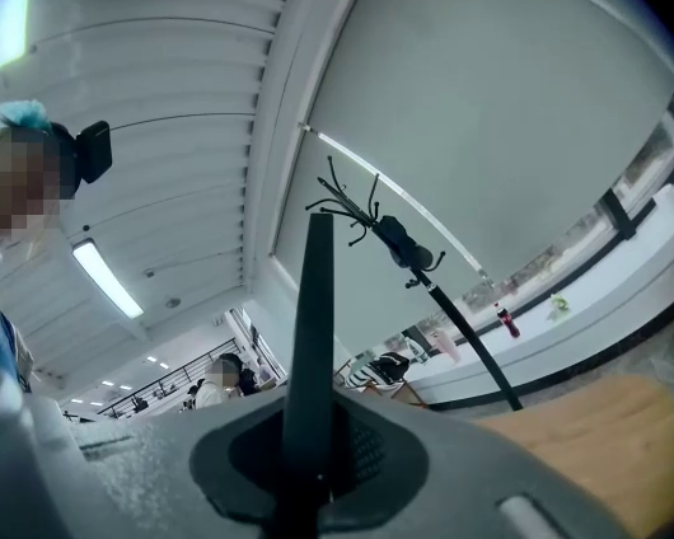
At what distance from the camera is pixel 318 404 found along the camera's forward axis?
0.071 meters

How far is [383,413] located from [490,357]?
0.689 metres

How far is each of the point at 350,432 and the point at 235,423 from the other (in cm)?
5.0

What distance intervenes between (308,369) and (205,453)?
0.170 feet

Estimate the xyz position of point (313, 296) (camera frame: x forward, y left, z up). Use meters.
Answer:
(0.099, 0.012, -0.014)

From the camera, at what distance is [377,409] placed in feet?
0.233

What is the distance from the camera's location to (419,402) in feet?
4.092

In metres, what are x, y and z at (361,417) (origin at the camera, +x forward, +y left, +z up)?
(0.067, -0.012, -0.061)

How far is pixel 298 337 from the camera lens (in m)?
0.086

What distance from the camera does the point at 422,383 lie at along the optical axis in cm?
119.2

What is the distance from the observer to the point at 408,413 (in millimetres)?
67

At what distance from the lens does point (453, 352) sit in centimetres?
102.8

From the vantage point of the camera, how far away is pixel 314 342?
8.6 centimetres

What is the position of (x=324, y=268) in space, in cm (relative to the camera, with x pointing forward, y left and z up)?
(10.9, 0.7, 0.0)

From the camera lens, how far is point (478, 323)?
43.64 inches
